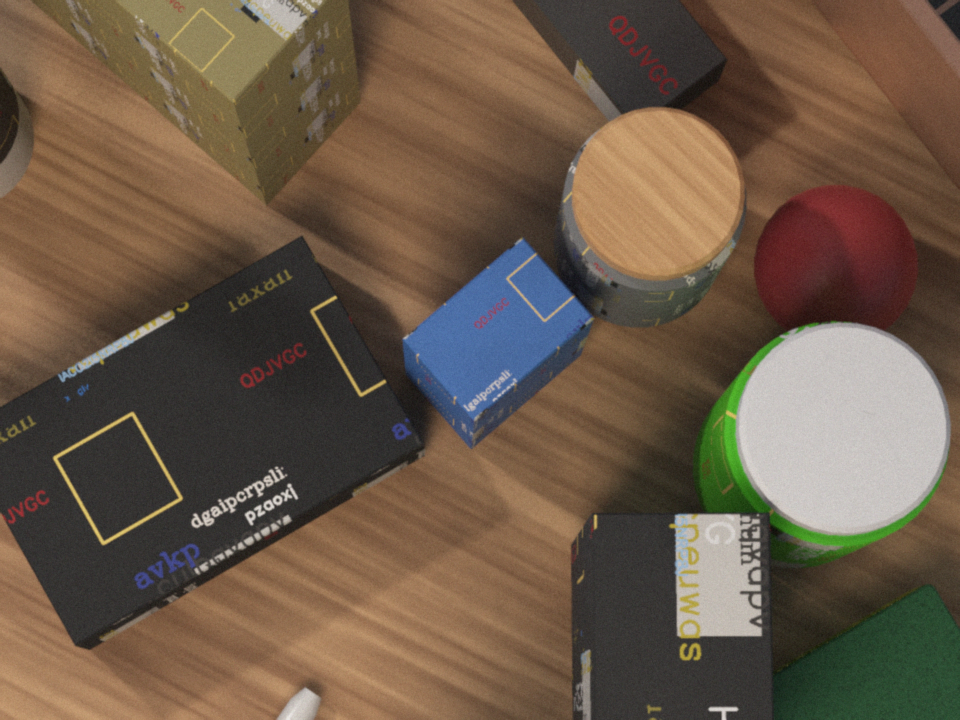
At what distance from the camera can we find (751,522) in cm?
93.1

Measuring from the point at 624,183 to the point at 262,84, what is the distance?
145 mm

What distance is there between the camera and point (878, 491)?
93.9cm

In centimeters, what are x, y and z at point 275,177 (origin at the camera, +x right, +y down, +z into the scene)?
(-8.4, -7.5, 107.4)

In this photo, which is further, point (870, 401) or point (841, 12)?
point (841, 12)

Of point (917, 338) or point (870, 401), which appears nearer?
point (870, 401)

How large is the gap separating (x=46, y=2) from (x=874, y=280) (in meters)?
0.359

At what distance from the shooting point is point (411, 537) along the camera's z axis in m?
1.082

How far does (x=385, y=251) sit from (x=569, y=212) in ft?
0.399

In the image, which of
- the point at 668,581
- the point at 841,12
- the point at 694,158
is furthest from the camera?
the point at 841,12

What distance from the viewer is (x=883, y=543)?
108.4cm

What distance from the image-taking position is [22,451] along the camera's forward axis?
1040mm

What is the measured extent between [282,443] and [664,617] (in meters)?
0.195

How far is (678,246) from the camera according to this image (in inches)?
38.74

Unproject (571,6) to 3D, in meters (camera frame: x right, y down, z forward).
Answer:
(0.038, -0.147, 1.078)

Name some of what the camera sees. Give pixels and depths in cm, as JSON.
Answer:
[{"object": "box", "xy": [196, 444], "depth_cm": 104.1}]

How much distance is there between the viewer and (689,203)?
987 millimetres

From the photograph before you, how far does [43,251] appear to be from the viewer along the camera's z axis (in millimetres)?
1097
